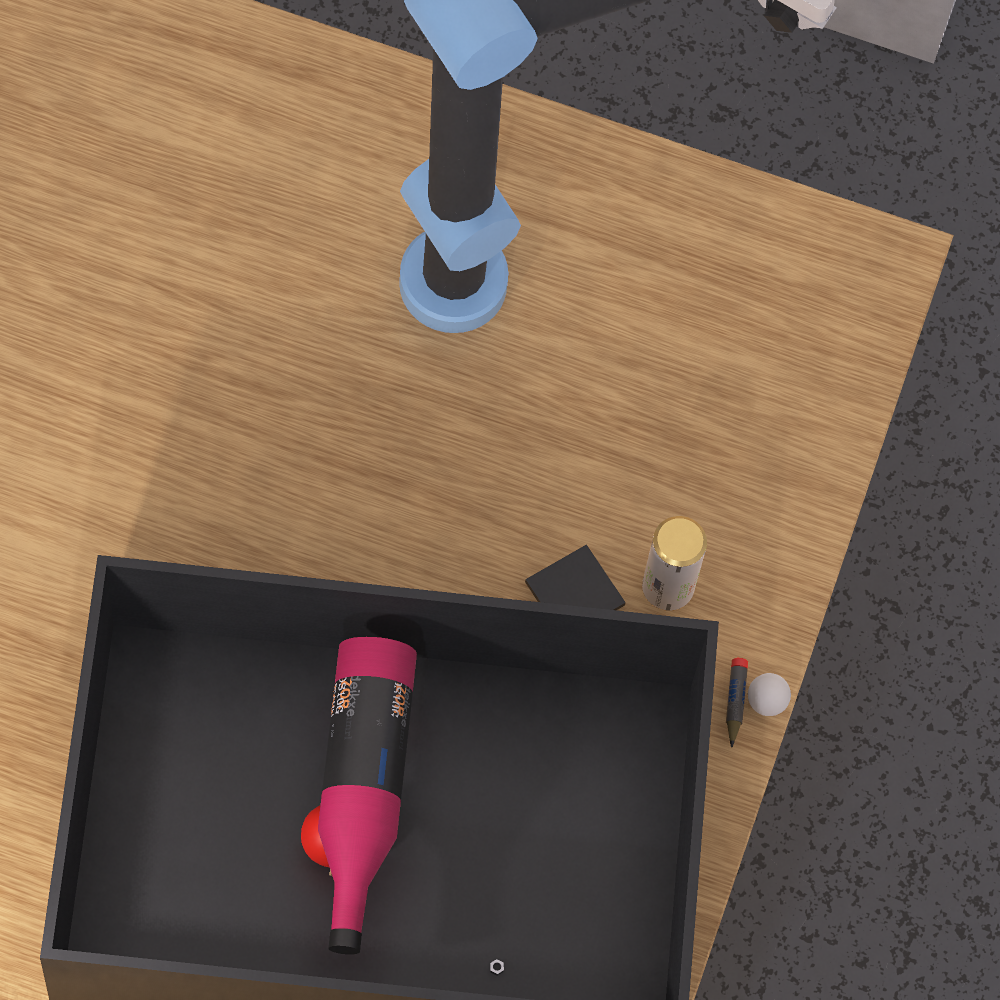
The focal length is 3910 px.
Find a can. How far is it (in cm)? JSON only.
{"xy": [674, 563], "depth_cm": 381.5}
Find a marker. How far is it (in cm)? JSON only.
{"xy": [736, 697], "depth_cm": 388.9}
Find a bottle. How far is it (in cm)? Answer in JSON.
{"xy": [364, 773], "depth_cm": 370.9}
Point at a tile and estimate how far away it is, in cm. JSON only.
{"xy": [576, 583], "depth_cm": 393.4}
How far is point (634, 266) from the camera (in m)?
4.08
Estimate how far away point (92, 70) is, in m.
4.13
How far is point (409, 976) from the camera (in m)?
3.78
